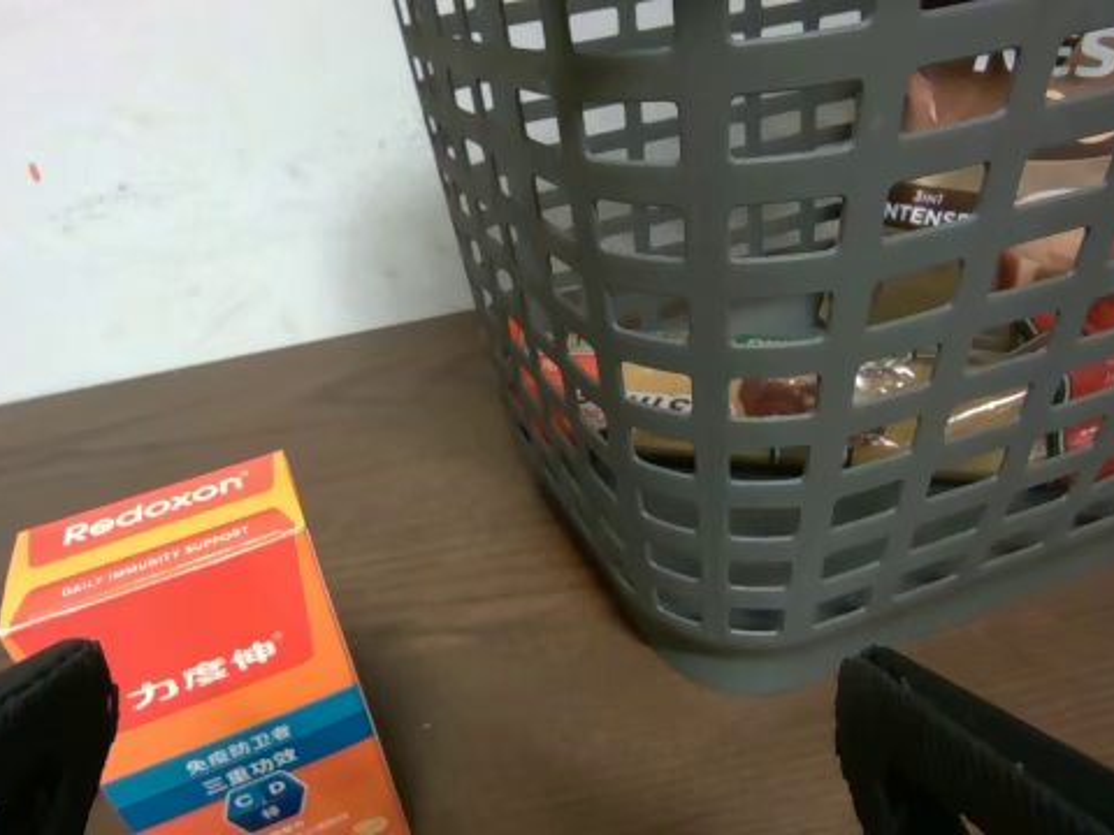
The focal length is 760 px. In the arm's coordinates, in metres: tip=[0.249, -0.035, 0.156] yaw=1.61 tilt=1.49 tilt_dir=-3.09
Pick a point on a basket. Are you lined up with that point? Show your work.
Basket: at (850, 339)
Spot straight below the gripper: below the picture
Error right in the picture ≈ 0.089 m
Error up in the picture ≈ 0.098 m
Picture right, in the arm's axes = (cos(yaw), sin(yaw)) = (cos(1.61), sin(1.61)) = (-0.039, 0.999)
Picture up, in the arm's axes = (-sin(yaw), cos(yaw)) = (-0.999, -0.039)
Move = error right × picture right + error up × picture up = 0.089 × (-0.039, 0.999) + 0.098 × (-0.999, -0.039) = (-0.101, 0.085) m
New position = tip + move = (0.249, -0.035) + (-0.101, 0.085) = (0.148, 0.050) m
Distance to move = √((-0.101)² + 0.085²) = 0.132 m
Lined up (within 0.02 m)? 0.132 ≥ 0.02, so no
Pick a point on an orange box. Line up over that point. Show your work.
Orange box: at (175, 576)
Spot straight below the gripper: below the picture
Error right in the picture ≈ -0.072 m
Error up in the picture ≈ 0.061 m
Picture right, in the arm's axes = (cos(yaw), sin(yaw)) = (cos(1.61), sin(1.61)) = (-0.039, 0.999)
Picture up, in the arm's axes = (-sin(yaw), cos(yaw)) = (-0.999, -0.039)
Move = error right × picture right + error up × picture up = -0.072 × (-0.039, 0.999) + 0.061 × (-0.999, -0.039) = (-0.058, -0.074) m
New position = tip + move = (0.249, -0.035) + (-0.058, -0.074) = (0.191, -0.109) m
Distance to move = √((-0.058)² + (-0.074)²) = 0.094 m
Lined up before moving (within 0.02 m)? 0.094 ≥ 0.02, so no
